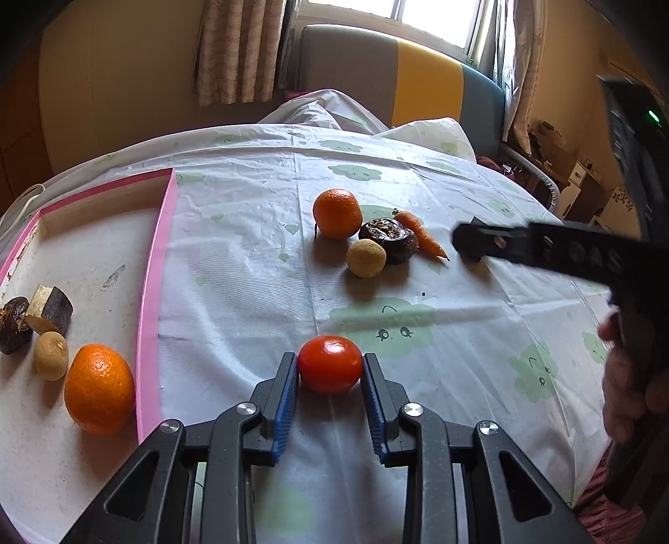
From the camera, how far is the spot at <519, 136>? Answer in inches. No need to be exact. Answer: 38
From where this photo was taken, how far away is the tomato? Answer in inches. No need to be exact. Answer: 4
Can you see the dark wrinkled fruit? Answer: yes
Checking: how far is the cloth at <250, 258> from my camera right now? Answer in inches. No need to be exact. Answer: 7
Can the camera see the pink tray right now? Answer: yes
